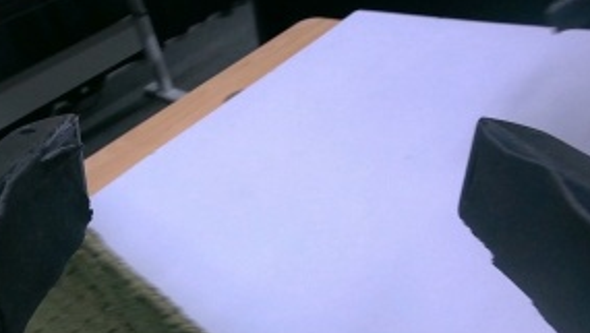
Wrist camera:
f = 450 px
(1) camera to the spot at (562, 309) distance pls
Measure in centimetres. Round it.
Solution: The camera sees the spot at (562, 309) at a depth of 8 centimetres.
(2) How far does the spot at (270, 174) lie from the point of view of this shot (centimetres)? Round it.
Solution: The spot at (270, 174) lies at roughly 42 centimetres from the camera.
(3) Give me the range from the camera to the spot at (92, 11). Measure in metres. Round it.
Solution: The range from the camera to the spot at (92, 11) is 1.61 metres.
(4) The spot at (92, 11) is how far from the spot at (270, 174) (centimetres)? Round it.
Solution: The Euclidean distance from the spot at (270, 174) to the spot at (92, 11) measures 152 centimetres.
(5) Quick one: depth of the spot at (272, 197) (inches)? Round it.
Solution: In this image, the depth of the spot at (272, 197) is roughly 15 inches.
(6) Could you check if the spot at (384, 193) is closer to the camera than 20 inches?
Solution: yep
